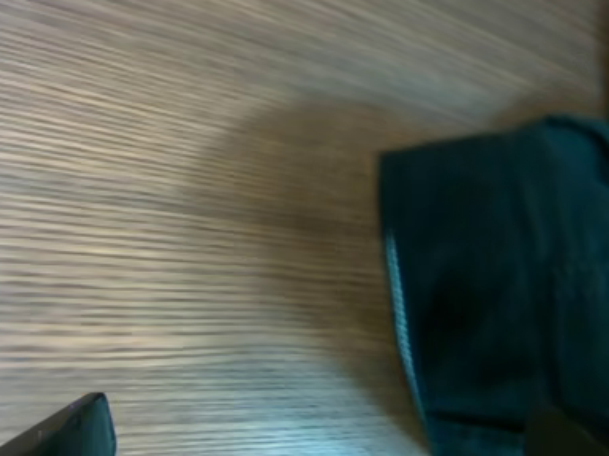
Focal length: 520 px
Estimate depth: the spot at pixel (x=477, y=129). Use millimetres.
228 mm
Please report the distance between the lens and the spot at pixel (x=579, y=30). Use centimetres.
25.5 cm
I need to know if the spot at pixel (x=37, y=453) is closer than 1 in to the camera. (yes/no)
no
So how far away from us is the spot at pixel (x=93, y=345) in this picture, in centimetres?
16.4 cm
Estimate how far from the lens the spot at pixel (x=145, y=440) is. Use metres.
0.172 m
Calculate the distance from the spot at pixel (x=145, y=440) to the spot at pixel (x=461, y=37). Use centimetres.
20.2 cm
